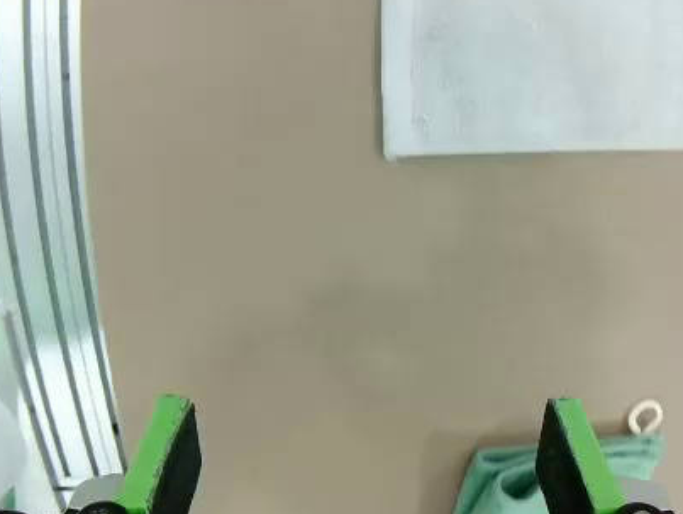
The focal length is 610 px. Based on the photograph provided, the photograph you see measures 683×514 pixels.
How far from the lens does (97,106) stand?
297 mm

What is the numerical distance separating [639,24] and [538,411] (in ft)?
0.889

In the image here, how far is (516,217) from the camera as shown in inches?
14.13

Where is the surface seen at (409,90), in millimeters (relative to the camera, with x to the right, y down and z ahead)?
(36, -90, 322)

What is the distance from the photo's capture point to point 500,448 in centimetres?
41.6

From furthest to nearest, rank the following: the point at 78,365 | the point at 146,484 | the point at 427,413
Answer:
the point at 78,365, the point at 427,413, the point at 146,484

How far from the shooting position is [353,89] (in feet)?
1.043

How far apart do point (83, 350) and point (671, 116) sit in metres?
0.483

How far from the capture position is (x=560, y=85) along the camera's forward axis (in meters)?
0.335

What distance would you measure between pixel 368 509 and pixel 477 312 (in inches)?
6.53

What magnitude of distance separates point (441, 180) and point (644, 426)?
0.917 feet

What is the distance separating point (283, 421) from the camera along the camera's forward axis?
0.379 m

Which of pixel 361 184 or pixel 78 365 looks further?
pixel 78 365

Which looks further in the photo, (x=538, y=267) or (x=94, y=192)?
(x=538, y=267)

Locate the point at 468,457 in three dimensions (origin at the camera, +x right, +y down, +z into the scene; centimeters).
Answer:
(8.9, 14.3, 41.6)

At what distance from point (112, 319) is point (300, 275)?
11.2 cm

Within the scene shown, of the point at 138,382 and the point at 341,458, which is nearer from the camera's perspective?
the point at 138,382

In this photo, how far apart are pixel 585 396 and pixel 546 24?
10.30 inches

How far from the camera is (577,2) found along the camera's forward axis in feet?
1.049

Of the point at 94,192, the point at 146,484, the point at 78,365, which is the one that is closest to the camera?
the point at 146,484

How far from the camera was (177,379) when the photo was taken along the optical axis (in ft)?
1.168

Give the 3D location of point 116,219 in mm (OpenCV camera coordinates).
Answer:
(-122, -19, 318)

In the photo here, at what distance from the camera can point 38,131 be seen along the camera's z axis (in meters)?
0.422
